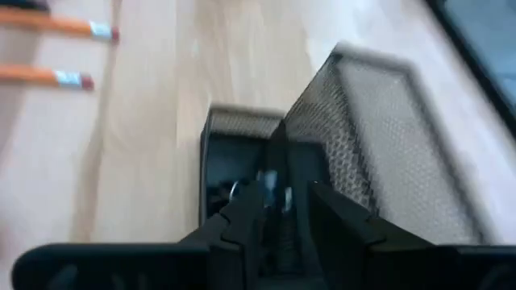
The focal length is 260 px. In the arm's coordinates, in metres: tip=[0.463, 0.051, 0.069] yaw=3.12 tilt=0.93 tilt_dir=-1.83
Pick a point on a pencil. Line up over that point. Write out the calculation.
Pencil: at (33, 19)
Where the gripper would land: (240, 229)
Offset right in the picture: about -0.162 m
Offset up in the picture: about 0.132 m
Picture right, in the arm's axes = (cos(yaw), sin(yaw)) = (cos(3.12), sin(3.12)) = (-1.000, 0.022)
Picture up, in the arm's axes = (-sin(yaw), cos(yaw)) = (-0.022, -1.000)
Move = offset right * picture right + offset up * picture up = -0.162 * (-1.000, 0.022) + 0.132 * (-0.022, -1.000) = (0.159, -0.136) m
New position = tip + move = (0.463, 0.051) + (0.159, -0.136) = (0.622, -0.085) m
Length of the move = sqrt(0.159^2 + (-0.136)^2) = 0.209 m
Lined up before the move (within 0.02 m)? 0.209 >= 0.02, so no
